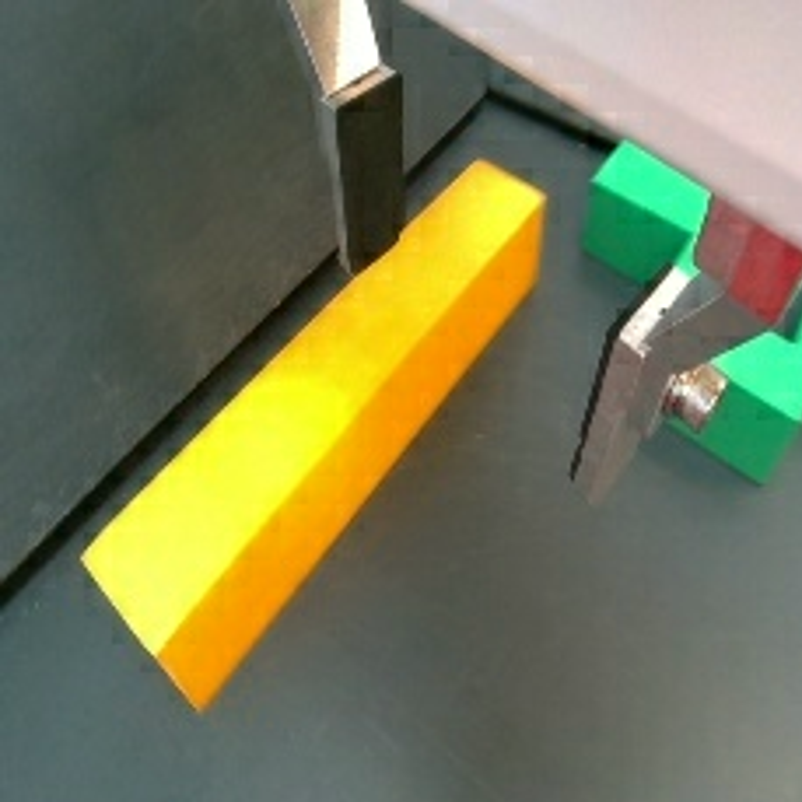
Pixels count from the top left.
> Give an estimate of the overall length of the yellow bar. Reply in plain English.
around 19.8 cm
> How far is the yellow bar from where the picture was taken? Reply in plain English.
About 17.8 cm.
